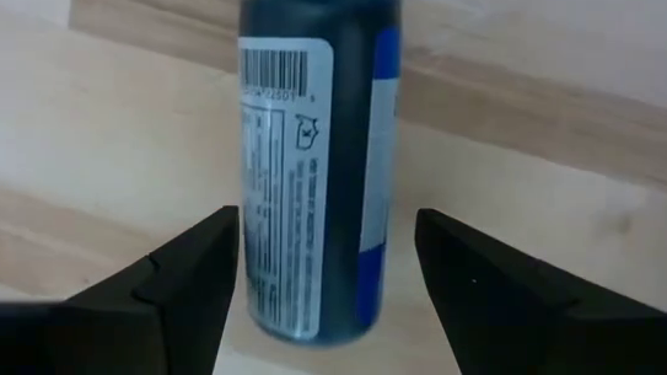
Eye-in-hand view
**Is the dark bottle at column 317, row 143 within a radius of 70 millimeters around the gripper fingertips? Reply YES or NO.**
YES

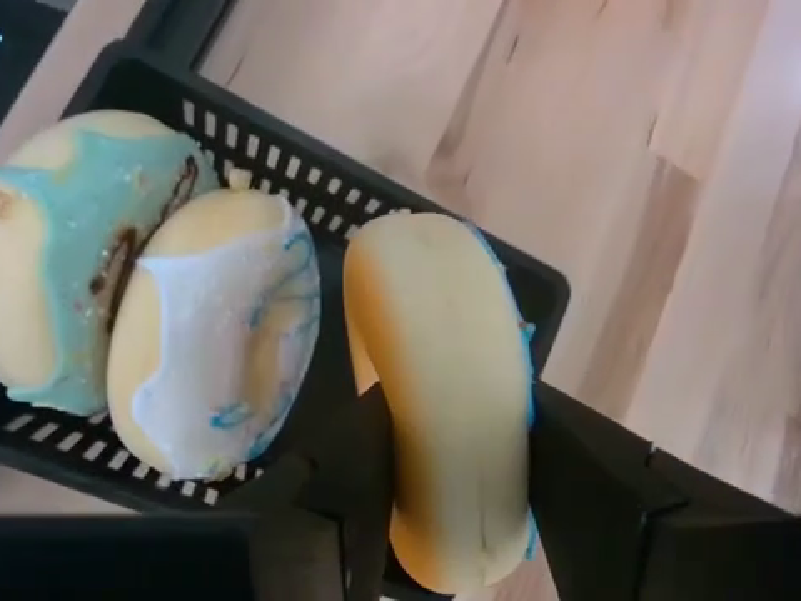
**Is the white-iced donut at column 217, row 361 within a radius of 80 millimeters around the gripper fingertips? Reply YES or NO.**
YES

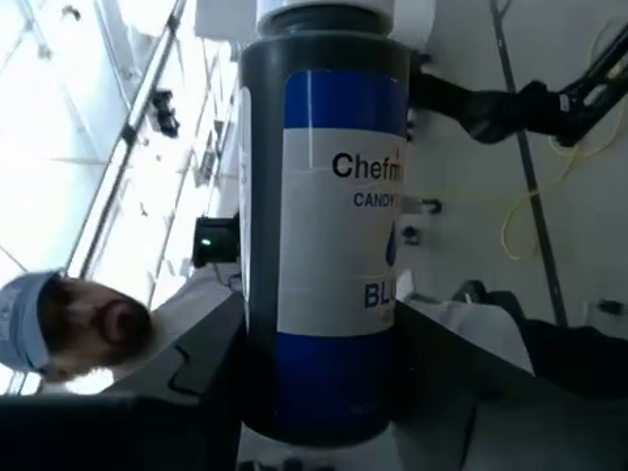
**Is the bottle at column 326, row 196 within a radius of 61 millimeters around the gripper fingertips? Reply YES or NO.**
YES

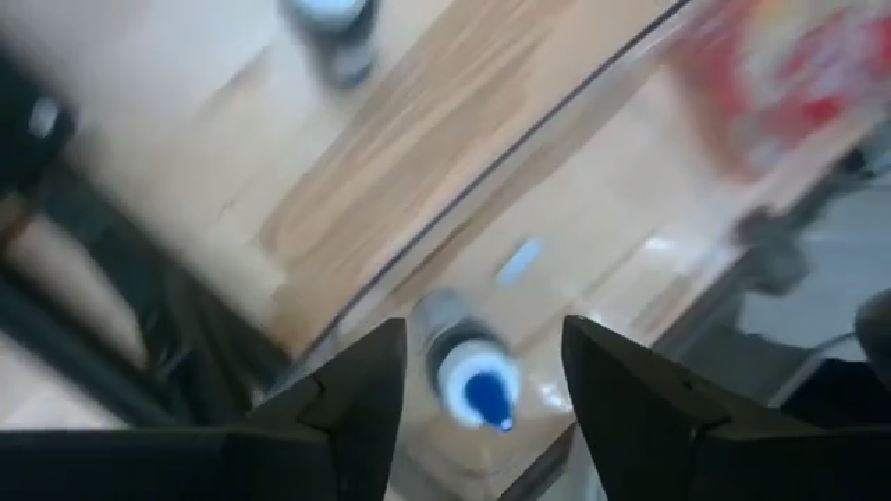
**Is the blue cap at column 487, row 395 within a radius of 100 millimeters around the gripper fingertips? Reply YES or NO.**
YES

